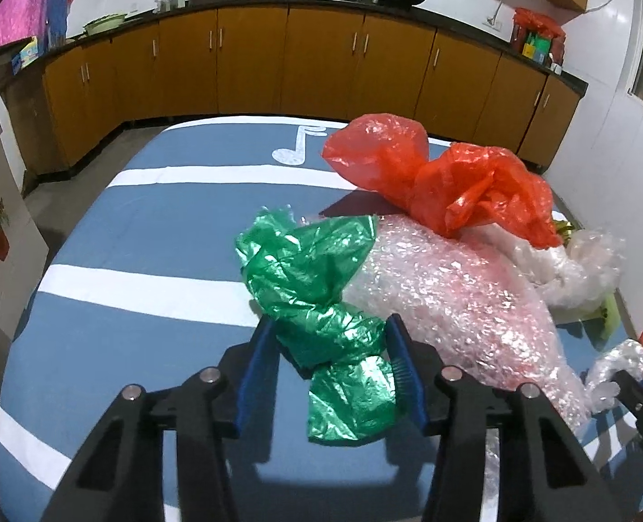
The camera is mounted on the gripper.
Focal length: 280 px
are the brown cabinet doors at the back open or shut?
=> The brown cabinet doors are shut.
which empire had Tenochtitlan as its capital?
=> Tenochtitlan was the capital of the Aztec Empire.
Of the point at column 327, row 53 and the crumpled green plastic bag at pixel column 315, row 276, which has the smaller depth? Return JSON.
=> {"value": "crumpled green plastic bag at pixel column 315, row 276"}
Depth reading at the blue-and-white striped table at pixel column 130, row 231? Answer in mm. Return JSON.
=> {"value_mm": 181}
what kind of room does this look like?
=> It looks like a kitchen, with a dark counter running above a row of brown cabinets.
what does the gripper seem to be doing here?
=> handling crumpled plastic bags
